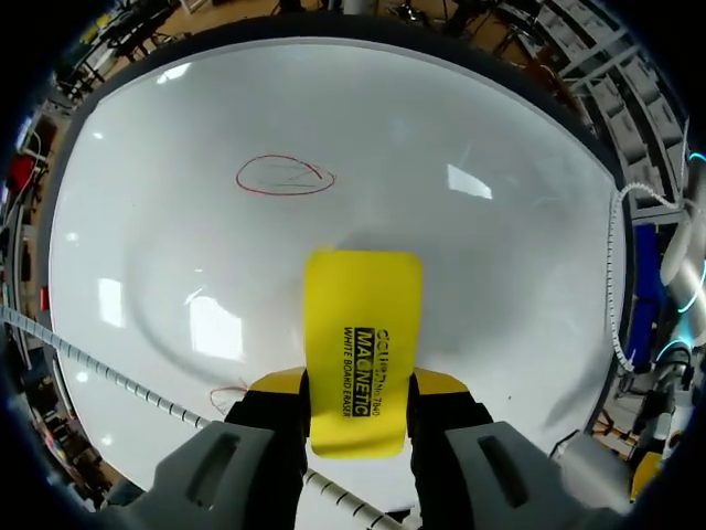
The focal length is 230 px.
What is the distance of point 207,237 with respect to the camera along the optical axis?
0.123 metres

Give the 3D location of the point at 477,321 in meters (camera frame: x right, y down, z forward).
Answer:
(0.083, 0.036, 0.146)

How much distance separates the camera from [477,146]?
145 millimetres

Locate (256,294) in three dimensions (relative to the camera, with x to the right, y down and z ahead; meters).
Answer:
(-0.061, 0.014, 0.128)

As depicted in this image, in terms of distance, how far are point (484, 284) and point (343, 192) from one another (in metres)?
0.113

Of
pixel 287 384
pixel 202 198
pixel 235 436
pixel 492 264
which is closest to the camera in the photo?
pixel 235 436

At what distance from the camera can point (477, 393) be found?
0.148m

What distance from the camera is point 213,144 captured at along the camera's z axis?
122 mm

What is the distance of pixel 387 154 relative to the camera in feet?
0.448

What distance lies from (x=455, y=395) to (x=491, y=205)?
0.134 meters

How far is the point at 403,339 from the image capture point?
3.51 inches

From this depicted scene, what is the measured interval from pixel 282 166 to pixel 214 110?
0.086 metres

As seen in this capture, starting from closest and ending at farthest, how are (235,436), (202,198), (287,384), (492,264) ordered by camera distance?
(235,436)
(287,384)
(202,198)
(492,264)

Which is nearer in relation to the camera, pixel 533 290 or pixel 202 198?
pixel 202 198

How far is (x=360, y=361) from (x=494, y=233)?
0.427 feet

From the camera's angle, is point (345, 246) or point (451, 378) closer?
point (451, 378)

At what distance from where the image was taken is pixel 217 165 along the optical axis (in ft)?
0.403

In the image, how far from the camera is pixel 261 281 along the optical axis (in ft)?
0.420

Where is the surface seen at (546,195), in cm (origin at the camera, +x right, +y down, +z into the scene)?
(17.3, -6.9, 15.5)

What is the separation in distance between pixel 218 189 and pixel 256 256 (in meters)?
0.053

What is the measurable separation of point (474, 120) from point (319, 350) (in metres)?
0.199

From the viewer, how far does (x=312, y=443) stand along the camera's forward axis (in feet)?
0.290
